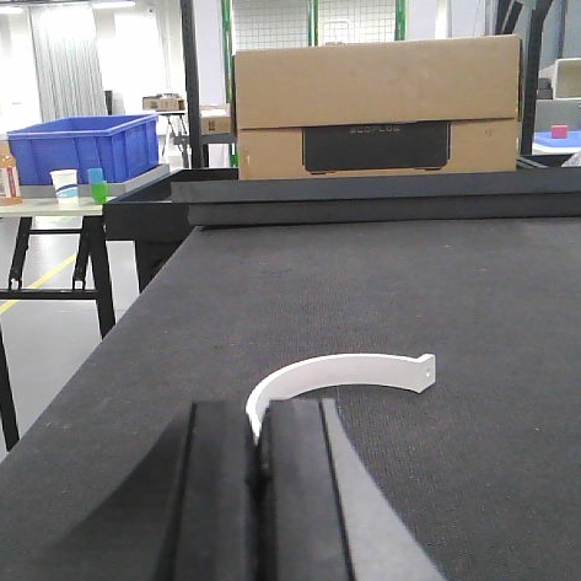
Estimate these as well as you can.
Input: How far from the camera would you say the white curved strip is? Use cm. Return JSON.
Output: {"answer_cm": 49}
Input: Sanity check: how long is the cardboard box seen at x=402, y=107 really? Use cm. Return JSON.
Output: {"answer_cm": 47}
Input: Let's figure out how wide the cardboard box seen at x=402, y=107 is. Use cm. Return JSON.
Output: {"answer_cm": 22}
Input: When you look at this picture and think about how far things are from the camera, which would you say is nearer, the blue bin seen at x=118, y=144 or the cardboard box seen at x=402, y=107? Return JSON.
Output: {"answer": "cardboard box"}
